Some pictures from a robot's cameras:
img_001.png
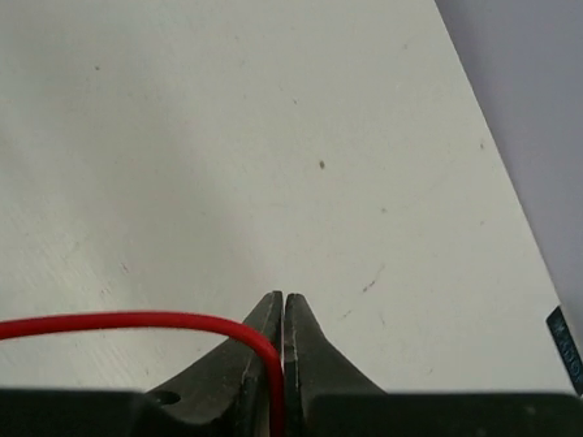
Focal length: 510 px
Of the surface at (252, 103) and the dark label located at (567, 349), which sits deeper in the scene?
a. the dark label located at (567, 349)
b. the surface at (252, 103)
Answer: a. the dark label located at (567, 349)
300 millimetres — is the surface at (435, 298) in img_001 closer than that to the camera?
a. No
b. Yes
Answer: a. No
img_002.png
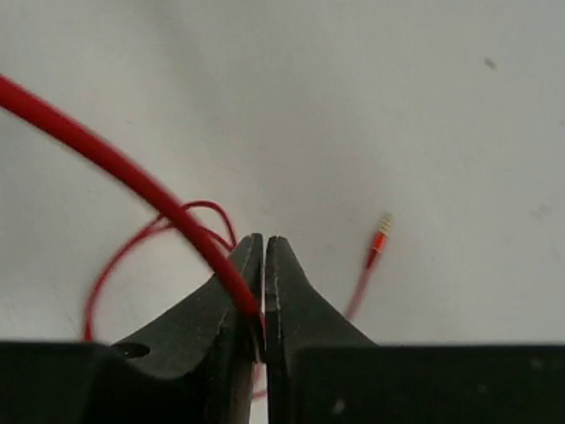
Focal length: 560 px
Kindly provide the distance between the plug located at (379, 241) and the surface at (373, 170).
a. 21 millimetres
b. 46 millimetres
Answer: b. 46 millimetres
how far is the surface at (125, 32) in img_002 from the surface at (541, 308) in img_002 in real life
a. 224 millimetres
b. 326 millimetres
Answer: b. 326 millimetres
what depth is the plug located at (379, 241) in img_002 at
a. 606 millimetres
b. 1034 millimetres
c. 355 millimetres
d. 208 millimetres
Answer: c. 355 millimetres
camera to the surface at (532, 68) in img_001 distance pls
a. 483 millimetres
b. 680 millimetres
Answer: a. 483 millimetres
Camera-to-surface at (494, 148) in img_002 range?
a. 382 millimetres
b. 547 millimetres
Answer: a. 382 millimetres
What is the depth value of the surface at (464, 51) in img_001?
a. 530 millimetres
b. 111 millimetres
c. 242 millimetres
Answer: a. 530 millimetres
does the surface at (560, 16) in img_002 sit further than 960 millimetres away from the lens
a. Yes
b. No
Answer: b. No
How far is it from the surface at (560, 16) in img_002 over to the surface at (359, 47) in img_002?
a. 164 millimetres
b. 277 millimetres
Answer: a. 164 millimetres
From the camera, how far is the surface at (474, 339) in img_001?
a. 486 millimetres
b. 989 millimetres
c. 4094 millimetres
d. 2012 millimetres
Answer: a. 486 millimetres
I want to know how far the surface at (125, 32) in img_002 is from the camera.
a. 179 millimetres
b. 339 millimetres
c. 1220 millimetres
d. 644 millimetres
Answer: b. 339 millimetres
